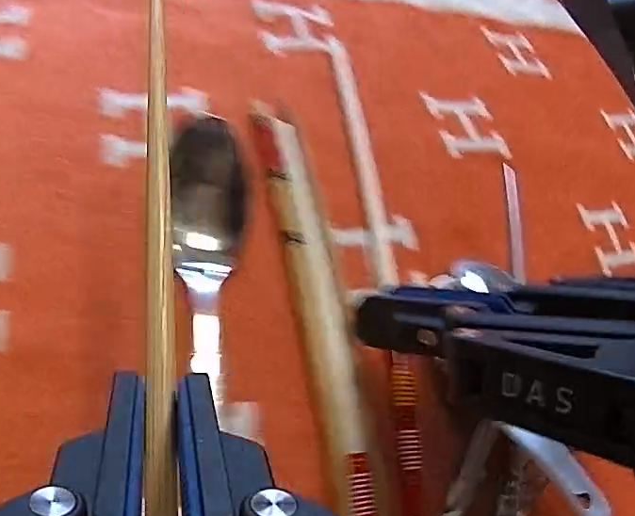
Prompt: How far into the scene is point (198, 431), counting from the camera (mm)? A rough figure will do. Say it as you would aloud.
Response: One hundred millimetres

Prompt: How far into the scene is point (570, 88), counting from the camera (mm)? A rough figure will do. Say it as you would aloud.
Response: Three hundred ninety millimetres

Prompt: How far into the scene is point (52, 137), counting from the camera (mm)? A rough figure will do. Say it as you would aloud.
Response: Two hundred twenty-seven millimetres

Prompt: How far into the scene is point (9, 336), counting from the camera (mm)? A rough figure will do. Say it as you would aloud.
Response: One hundred eighty-one millimetres

